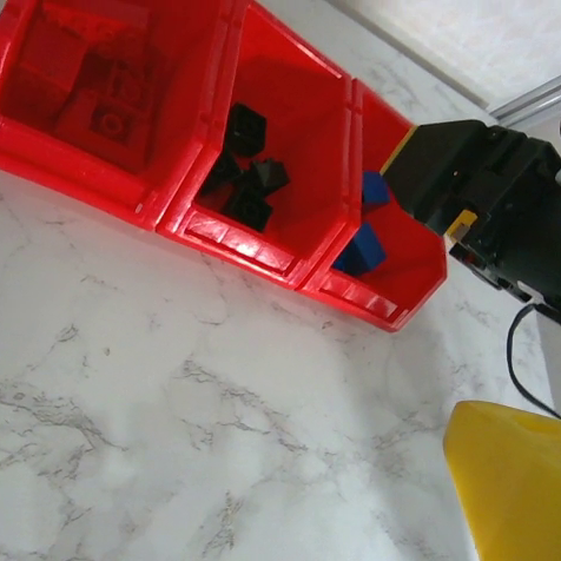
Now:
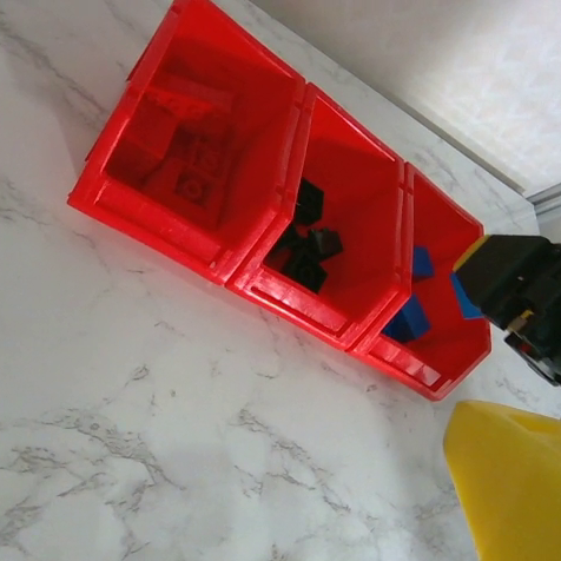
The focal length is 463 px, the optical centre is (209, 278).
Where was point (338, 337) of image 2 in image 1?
[286, 276]
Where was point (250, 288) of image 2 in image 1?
[183, 231]
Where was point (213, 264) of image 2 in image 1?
[139, 208]
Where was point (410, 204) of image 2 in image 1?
[359, 125]
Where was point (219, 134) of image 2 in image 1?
[139, 59]
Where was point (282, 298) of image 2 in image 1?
[221, 240]
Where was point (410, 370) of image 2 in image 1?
[365, 304]
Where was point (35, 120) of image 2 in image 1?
out of view
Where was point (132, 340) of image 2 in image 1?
[56, 298]
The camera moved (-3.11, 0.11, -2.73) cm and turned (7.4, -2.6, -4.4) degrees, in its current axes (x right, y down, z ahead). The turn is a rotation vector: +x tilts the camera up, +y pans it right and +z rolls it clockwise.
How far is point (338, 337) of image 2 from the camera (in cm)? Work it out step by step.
Same point in image 1: (286, 276)
Lens distortion: small
With the camera's turn undone = (286, 276) rotated by (-7.4, 2.6, 4.4) degrees = (306, 343)
Parallax in x = 306 - 338 = -32 px
Pixels from centre = 306 - 209 = 97 px
Depth = (focal length * move right - pixels from centre * move ahead) / parallax = (463 * (-3.11) - 97 * (-2.73)) / (-32) = (-1439.93 - (-264.81)) / (-32) = -1175.12 / (-32) = 36.7 cm
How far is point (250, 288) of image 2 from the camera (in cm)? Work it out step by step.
Same point in image 1: (183, 231)
Lens distortion: small
With the camera's turn undone = (183, 231) rotated by (-7.4, 2.6, 4.4) degrees = (205, 290)
Parallax in x = 205 - 250 = -45 px
Pixels from centre = 205 - 209 = -4 px
Depth = (focal length * move right - pixels from centre * move ahead) / parallax = (463 * (-3.11) - (-4) * (-2.73)) / (-45) = (-1439.93 - 10.92) / (-45) = -1450.85 / (-45) = 32.2 cm
